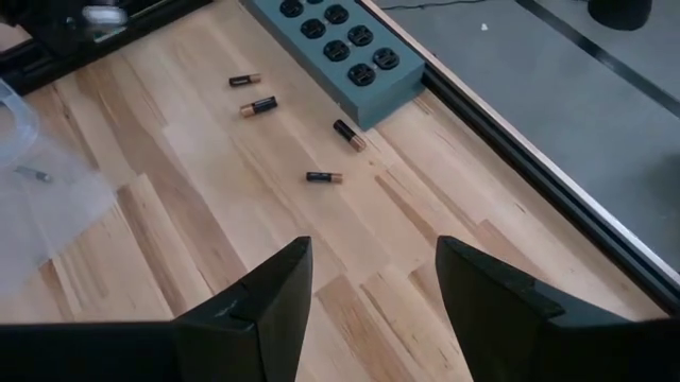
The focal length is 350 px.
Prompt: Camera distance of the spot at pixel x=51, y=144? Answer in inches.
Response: 17.9 in

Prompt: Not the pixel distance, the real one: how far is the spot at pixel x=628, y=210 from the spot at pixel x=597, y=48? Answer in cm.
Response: 84.0 cm

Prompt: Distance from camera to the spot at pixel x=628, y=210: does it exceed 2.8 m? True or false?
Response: false

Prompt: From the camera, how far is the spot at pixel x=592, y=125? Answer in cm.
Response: 147.5 cm

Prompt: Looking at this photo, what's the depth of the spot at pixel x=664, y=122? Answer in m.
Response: 1.466 m

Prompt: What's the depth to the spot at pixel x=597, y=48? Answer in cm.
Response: 164.1 cm

